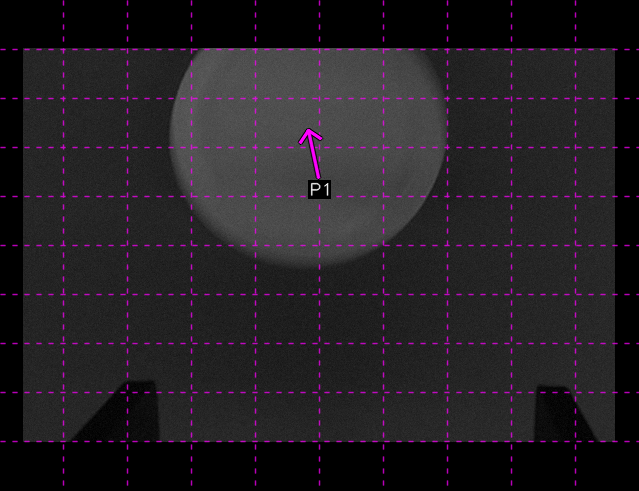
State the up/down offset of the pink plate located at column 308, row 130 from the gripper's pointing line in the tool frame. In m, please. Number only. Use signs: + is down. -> -0.052
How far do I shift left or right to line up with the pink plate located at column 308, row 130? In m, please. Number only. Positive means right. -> -0.047
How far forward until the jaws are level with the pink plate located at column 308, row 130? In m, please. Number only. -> 0.298
